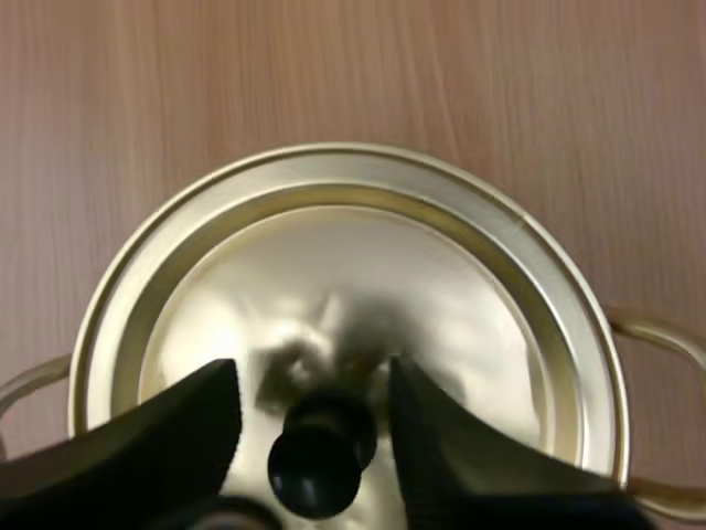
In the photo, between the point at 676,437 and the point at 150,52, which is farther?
the point at 150,52

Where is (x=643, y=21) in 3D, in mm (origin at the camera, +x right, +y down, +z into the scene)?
(125, -107, 187)

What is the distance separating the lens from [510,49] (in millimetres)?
195

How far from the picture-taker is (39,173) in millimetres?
226

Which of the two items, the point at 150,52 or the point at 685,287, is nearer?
the point at 685,287

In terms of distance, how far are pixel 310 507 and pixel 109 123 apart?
0.212 m

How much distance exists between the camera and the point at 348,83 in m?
0.204

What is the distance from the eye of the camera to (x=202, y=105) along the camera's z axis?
0.214 metres

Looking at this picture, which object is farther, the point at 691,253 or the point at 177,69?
the point at 177,69

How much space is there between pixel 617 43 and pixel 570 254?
0.315 ft

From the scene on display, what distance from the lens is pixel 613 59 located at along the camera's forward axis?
0.189m

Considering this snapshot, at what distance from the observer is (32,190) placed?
0.227 m

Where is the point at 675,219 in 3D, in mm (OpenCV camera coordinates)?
(139, -20, 187)

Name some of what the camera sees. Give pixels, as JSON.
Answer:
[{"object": "black knob", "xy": [320, 452]}]

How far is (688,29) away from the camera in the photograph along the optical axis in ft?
0.608

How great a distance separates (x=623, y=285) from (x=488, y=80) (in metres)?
0.111

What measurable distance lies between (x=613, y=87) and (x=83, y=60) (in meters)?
0.261

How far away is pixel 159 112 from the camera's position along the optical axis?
217 millimetres
